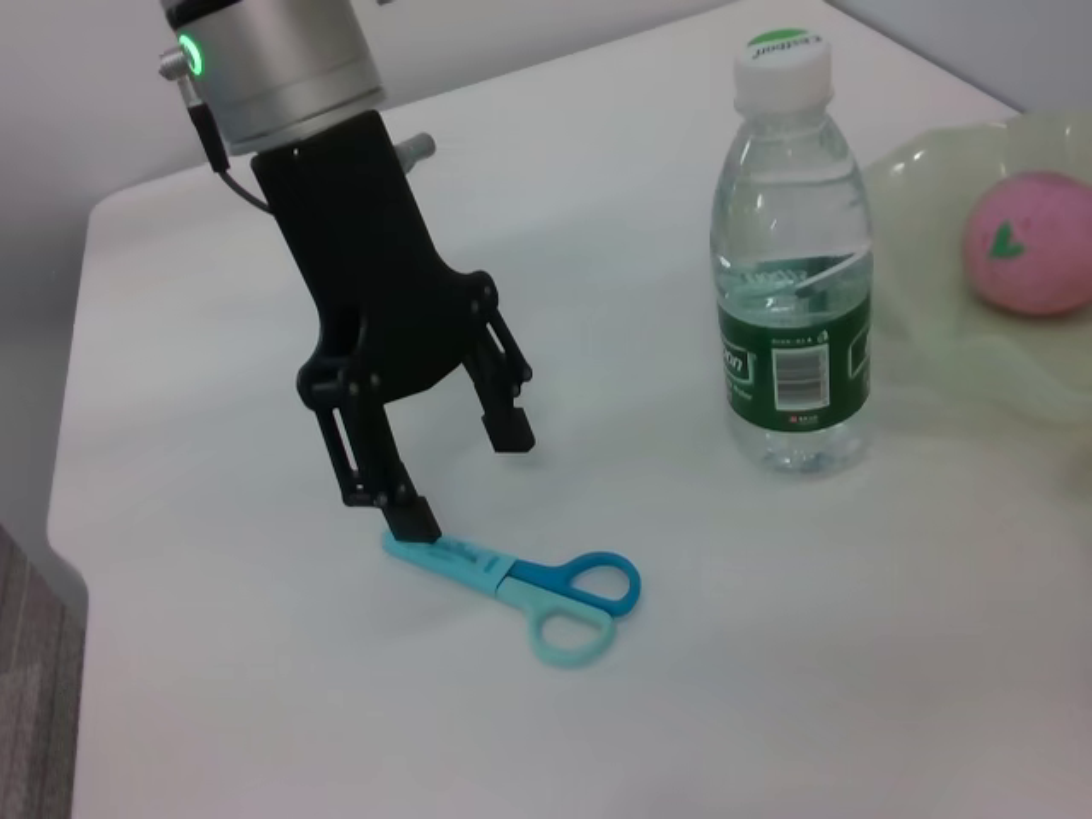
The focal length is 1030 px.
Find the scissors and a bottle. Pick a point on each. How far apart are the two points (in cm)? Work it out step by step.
Scissors: pixel (540, 589), depth ≈ 41.8 cm
Bottle: pixel (790, 238), depth ≈ 37.1 cm
Gap across the image ≈ 16.2 cm
Depth gap = 41.8 − 37.1 = 4.7 cm
Total distance = √(gap across the image² + depth gap²) = √(16.2² + 4.7²) = 16.9 cm
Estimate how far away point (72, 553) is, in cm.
49.5
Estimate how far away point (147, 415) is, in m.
0.574
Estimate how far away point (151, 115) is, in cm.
81.2
